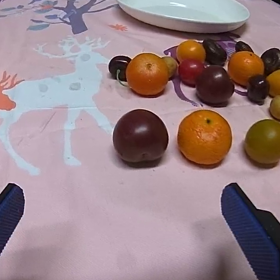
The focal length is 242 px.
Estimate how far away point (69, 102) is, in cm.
23.8
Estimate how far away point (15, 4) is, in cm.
49.9
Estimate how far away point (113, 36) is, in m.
0.34
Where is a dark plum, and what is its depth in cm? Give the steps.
Location: (140, 136)
Opposite edges: (112, 136), (168, 136)
Size in pixels = 168 - 112 = 56 px
Real size ≈ 4.1 cm
Depth = focal length * real size / size in pixels = 242 * 4.1 / 56 = 17.7 cm
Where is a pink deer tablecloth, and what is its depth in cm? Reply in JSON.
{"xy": [85, 233], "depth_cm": 14.3}
